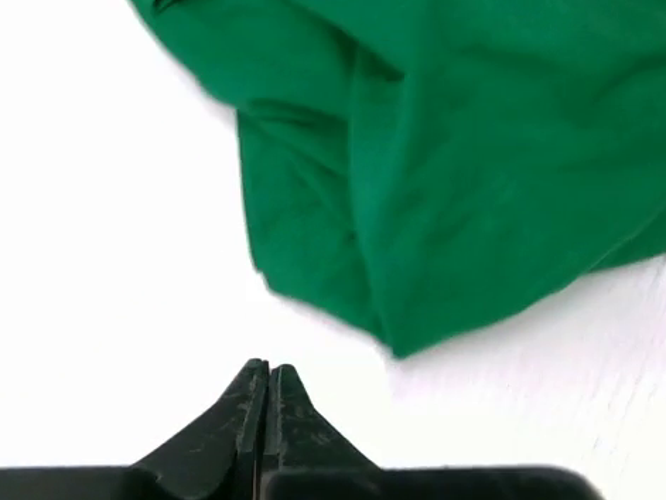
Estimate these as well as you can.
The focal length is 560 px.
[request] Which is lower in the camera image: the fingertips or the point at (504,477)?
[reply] The point at (504,477).
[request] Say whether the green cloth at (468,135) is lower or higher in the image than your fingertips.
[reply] Higher.
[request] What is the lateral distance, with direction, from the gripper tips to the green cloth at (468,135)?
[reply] Right by 2.9 in.
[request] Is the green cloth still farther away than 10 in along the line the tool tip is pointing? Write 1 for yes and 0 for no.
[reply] 0
